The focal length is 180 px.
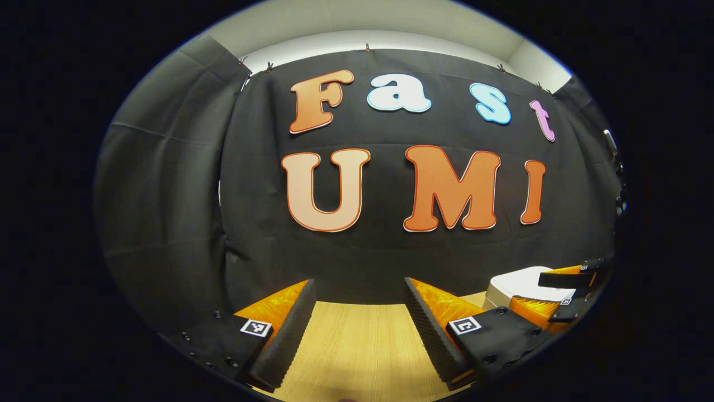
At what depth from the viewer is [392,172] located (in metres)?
0.48

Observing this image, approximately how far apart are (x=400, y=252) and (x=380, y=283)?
0.483 ft

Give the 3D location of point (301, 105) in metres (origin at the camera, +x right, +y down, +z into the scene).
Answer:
(-0.175, -0.356, 0.464)

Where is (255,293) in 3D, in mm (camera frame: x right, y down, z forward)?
(-382, 378, 514)

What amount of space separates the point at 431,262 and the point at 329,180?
1.383 feet

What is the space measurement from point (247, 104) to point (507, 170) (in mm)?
815

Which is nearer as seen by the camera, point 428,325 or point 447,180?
point 428,325

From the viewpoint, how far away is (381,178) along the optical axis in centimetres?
49.3

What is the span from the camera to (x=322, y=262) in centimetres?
55.7

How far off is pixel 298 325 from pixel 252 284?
0.61m

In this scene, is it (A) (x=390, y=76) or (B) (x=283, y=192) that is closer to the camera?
(A) (x=390, y=76)

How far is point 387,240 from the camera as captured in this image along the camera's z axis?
525 millimetres

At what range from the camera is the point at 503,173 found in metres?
0.35

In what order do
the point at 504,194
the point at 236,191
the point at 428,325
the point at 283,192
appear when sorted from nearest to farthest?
the point at 428,325
the point at 504,194
the point at 236,191
the point at 283,192

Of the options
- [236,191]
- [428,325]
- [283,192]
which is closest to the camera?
[428,325]

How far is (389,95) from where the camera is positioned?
427mm

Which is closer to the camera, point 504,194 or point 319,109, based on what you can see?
point 504,194

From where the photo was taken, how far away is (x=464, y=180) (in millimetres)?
411

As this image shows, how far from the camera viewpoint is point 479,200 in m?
0.40

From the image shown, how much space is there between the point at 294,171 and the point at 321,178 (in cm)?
9.3

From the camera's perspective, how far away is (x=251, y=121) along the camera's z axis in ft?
1.46

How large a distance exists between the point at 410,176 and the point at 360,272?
38.0 cm

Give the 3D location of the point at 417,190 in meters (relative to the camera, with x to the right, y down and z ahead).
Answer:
(0.167, -0.044, 0.472)
